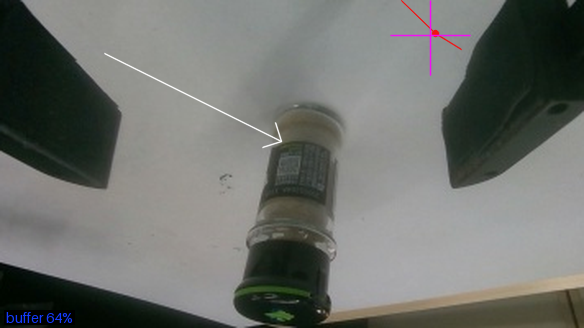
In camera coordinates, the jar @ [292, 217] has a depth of 15.5 cm.
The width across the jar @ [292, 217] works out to 3.7 cm.
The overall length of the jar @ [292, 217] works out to 11.0 cm.
